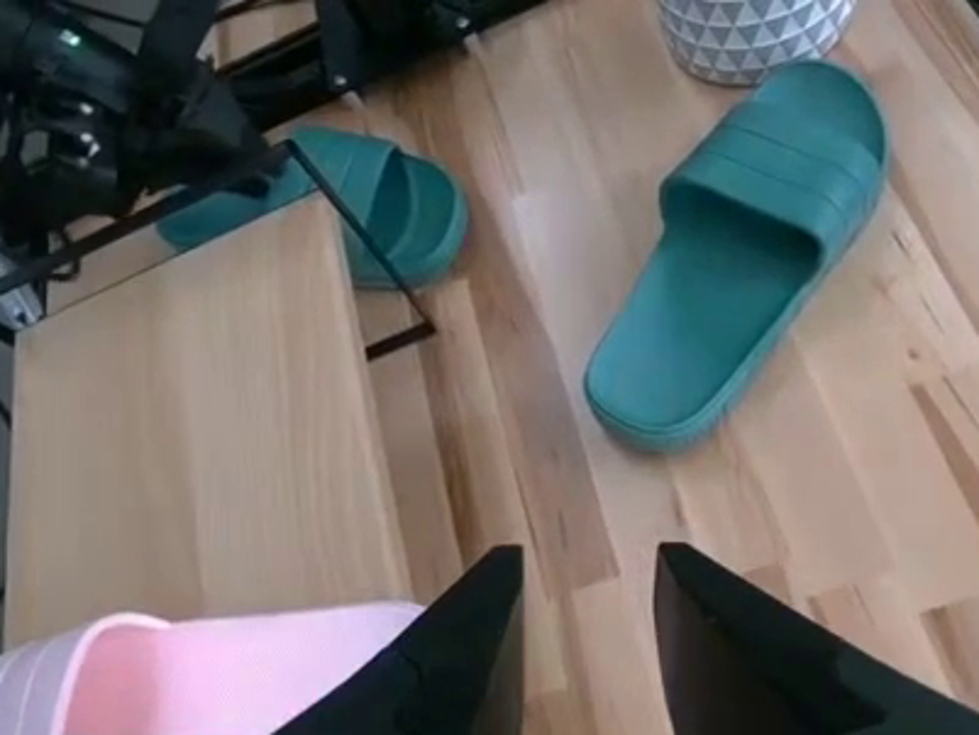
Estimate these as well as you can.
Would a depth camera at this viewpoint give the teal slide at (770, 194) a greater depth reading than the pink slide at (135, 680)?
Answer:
yes
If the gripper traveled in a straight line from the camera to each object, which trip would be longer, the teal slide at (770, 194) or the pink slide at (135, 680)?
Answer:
the teal slide
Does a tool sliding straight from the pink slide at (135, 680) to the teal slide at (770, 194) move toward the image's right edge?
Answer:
yes
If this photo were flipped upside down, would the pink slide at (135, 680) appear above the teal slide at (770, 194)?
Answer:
yes
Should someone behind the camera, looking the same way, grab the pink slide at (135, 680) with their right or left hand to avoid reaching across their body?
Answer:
left
